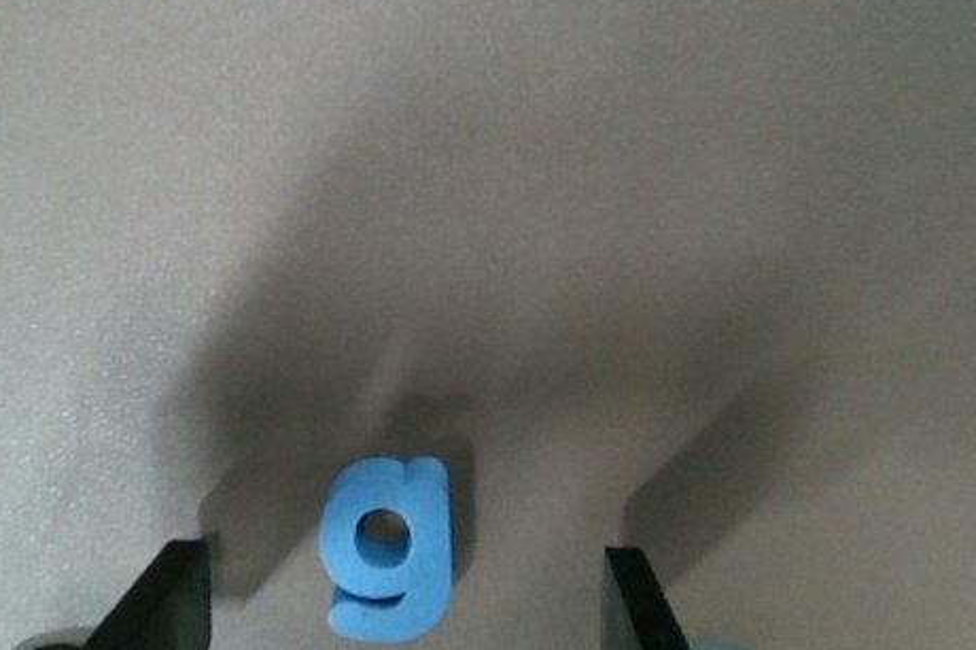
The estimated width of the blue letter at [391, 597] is 0.9 inches.
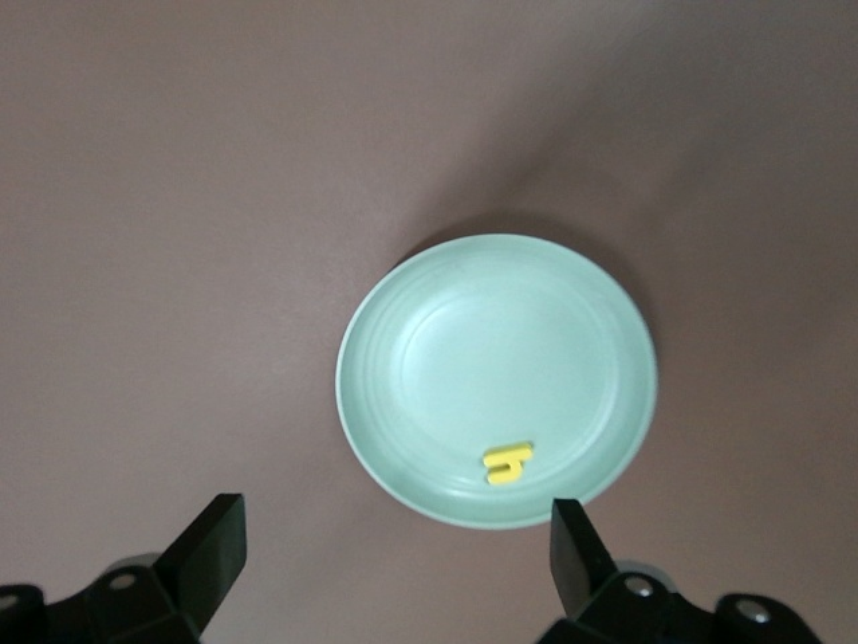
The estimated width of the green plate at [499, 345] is 7.8 inches.
